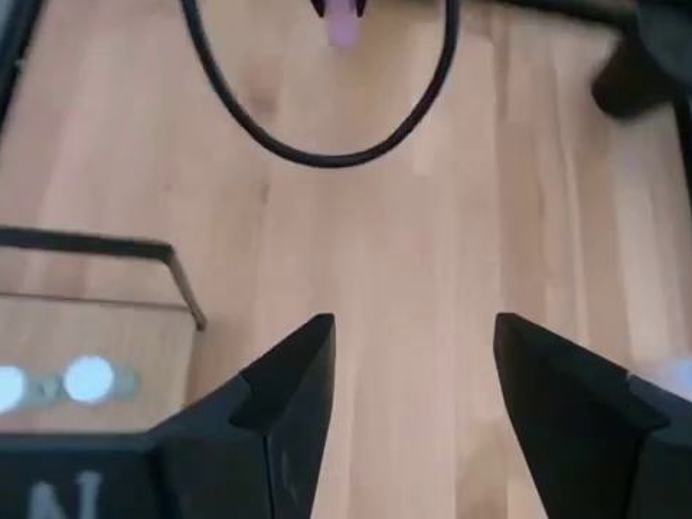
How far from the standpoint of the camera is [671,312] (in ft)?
1.60

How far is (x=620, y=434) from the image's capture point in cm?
6.1

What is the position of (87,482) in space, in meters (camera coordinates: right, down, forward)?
(-0.020, 0.017, 0.036)

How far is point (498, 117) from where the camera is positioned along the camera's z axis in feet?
1.71

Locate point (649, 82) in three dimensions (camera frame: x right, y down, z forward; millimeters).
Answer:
(316, -184, 471)

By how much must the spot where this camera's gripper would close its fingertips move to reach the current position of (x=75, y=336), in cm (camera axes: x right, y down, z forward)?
(-21.1, 3.7, 23.7)

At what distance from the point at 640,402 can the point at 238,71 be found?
0.49 meters

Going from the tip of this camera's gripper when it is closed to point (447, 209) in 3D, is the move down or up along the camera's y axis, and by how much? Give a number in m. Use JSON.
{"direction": "up", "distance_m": 0.070}

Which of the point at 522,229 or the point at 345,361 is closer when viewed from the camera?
the point at 345,361

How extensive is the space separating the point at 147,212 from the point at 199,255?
0.202ft

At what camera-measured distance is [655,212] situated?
52.1 centimetres

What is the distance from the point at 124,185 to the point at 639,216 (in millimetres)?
541

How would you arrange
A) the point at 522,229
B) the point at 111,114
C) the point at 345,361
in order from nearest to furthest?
the point at 345,361 → the point at 111,114 → the point at 522,229

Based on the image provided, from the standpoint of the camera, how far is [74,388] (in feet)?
0.92

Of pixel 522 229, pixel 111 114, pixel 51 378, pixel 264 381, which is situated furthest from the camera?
pixel 522 229

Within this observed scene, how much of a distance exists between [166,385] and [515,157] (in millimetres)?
412

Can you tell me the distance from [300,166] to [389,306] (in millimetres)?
162

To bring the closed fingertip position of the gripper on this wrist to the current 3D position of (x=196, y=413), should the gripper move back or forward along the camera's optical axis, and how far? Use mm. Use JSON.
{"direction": "back", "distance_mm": 44}

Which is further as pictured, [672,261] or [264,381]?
[672,261]

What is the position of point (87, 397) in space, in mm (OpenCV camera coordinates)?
(-153, 82, 281)

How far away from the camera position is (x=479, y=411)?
1.392 feet

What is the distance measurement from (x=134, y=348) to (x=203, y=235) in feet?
0.40

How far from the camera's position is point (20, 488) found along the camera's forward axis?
0.04 meters

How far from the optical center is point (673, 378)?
40.9cm

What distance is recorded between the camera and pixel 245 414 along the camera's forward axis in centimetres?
6.4

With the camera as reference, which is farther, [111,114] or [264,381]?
[111,114]

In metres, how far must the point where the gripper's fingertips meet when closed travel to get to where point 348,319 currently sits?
0.32
